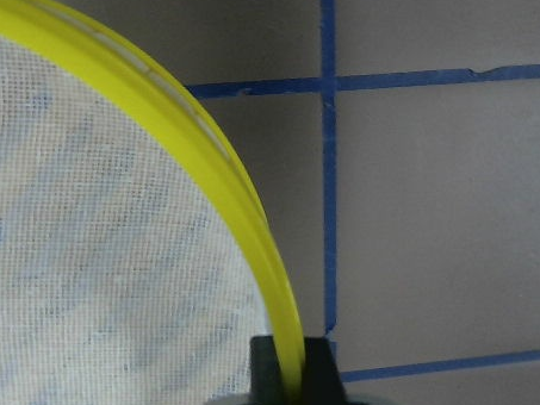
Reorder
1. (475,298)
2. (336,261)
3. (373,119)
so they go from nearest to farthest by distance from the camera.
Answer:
(373,119)
(336,261)
(475,298)

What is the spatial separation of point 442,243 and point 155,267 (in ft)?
1.038

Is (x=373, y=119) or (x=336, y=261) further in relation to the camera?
(x=336, y=261)

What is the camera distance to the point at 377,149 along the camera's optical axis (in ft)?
1.311

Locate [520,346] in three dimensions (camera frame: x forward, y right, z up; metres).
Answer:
(0.477, 0.209, -0.120)

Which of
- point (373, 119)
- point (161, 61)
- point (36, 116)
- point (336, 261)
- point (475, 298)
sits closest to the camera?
point (36, 116)

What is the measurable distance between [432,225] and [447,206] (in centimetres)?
1.8

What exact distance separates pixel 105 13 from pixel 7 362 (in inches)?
9.38

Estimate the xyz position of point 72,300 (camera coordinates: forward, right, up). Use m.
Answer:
(0.172, -0.062, -0.031)

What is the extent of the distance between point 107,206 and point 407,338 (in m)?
0.355

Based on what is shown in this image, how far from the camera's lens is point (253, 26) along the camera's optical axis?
358mm

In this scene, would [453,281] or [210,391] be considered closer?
[210,391]

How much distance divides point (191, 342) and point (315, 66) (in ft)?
0.817

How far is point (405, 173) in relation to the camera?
1.342ft

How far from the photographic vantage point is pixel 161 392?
0.177m

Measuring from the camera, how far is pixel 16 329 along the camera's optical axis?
17.5cm

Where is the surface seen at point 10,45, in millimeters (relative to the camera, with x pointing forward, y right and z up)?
(137, -66, 40)

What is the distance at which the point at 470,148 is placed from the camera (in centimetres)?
41.0

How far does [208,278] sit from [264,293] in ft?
0.116

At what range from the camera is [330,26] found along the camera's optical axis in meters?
0.365

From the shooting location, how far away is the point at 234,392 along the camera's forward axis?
0.173 m

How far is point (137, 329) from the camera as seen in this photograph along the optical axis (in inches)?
6.79

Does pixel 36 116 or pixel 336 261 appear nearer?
pixel 36 116
